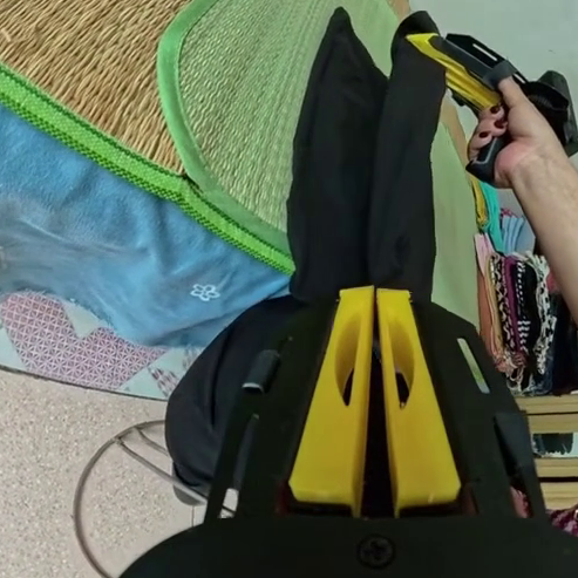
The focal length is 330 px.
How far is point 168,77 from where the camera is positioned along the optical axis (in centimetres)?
26.1

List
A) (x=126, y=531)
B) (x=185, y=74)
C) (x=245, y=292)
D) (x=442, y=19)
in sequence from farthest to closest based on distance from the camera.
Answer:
1. (x=442, y=19)
2. (x=126, y=531)
3. (x=245, y=292)
4. (x=185, y=74)

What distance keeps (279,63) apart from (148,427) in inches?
42.12

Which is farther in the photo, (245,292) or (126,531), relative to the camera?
(126,531)

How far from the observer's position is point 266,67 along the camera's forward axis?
38.5 cm

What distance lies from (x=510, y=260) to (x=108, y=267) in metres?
1.651

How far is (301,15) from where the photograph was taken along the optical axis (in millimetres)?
473

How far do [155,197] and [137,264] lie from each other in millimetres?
98

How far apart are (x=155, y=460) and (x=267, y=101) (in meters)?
1.058

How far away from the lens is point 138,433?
3.193ft

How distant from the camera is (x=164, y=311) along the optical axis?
41.3 centimetres

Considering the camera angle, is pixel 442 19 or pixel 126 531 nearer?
pixel 126 531

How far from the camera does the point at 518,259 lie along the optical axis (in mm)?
1360

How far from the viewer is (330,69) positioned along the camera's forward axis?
47.4 centimetres

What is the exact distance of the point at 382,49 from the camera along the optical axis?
2.658 feet

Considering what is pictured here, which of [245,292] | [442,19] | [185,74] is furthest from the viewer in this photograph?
[442,19]

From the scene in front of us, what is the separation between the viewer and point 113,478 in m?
0.892

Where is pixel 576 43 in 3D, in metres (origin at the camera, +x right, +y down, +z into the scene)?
(1.386, -1.366, 0.981)

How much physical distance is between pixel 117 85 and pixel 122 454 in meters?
1.062

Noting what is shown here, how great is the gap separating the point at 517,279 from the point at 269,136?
147.7cm

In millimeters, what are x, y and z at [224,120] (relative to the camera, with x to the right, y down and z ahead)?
(-73, -170, 314)

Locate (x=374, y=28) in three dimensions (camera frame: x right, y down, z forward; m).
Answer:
(0.204, -0.788, 0.789)

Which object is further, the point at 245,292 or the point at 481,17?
the point at 481,17
